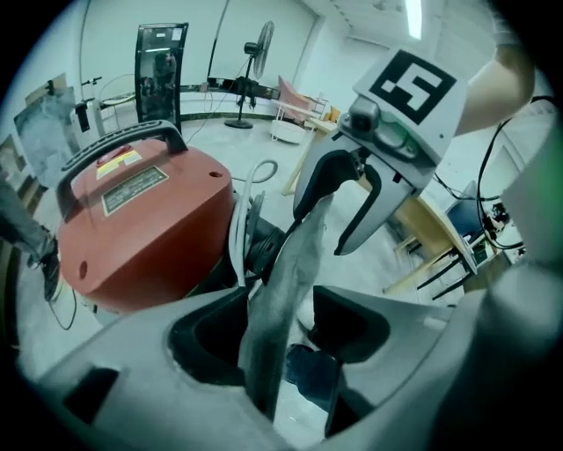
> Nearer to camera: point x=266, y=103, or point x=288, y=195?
The closer one is point x=288, y=195.
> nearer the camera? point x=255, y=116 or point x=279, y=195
The closer one is point x=279, y=195.
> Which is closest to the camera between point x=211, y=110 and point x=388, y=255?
Point x=388, y=255, by the look of it.
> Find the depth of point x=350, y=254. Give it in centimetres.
Point x=350, y=254 sits about 71.1 centimeters away.
